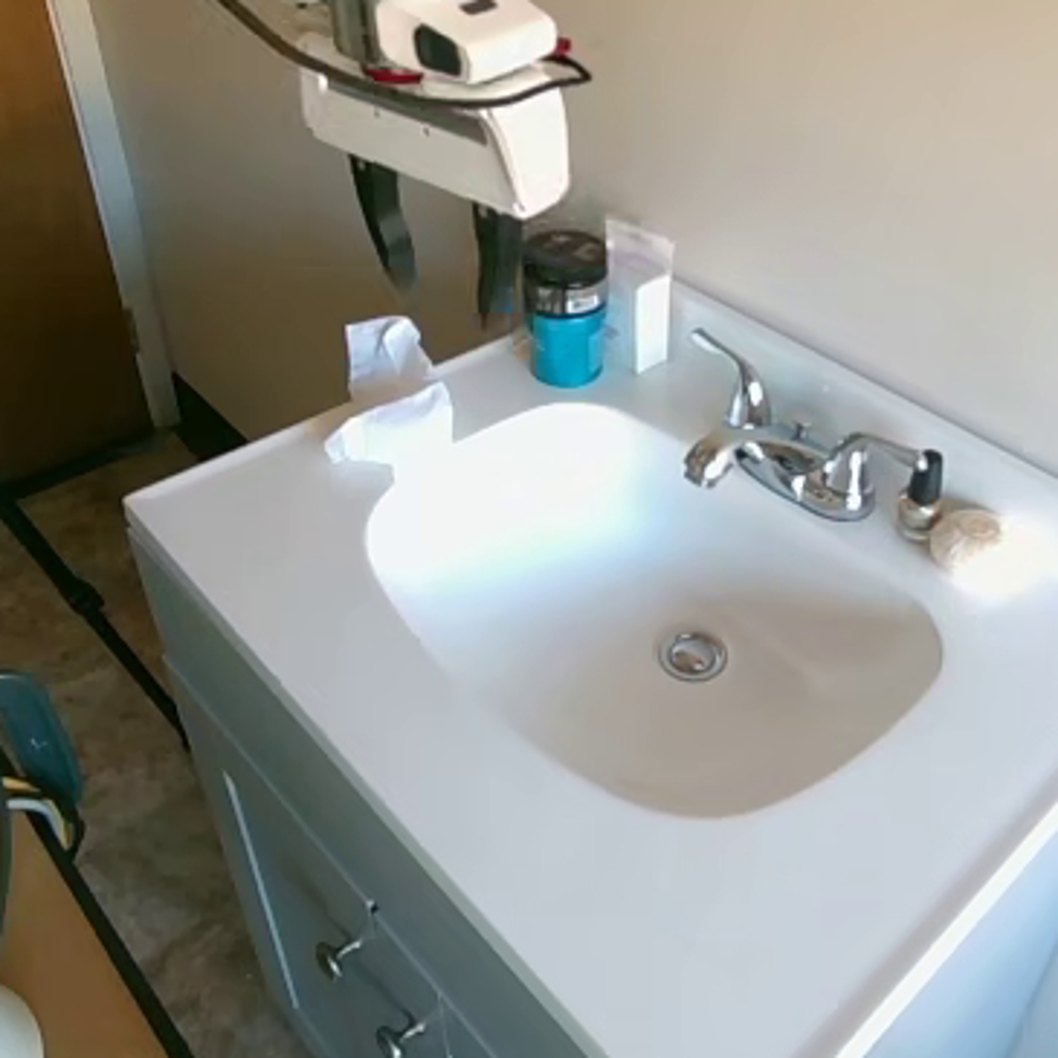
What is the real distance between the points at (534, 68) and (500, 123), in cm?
4.4
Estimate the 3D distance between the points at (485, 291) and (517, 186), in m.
0.098
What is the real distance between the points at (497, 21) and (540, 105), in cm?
4.8
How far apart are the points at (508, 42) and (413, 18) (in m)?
0.051
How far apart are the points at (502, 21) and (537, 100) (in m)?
0.044
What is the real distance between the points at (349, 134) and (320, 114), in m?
0.027
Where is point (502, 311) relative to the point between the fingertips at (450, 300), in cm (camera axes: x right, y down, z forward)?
3.8, 1.0, -2.9
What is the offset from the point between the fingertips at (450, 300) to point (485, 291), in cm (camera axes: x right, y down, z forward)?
3.0, -0.1, -4.9
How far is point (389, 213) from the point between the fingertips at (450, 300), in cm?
6.8
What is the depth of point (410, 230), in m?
0.761
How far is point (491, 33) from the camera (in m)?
0.599
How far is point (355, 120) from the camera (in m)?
0.699
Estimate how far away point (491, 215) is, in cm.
66.9
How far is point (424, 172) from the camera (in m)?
0.679
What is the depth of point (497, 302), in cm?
71.7
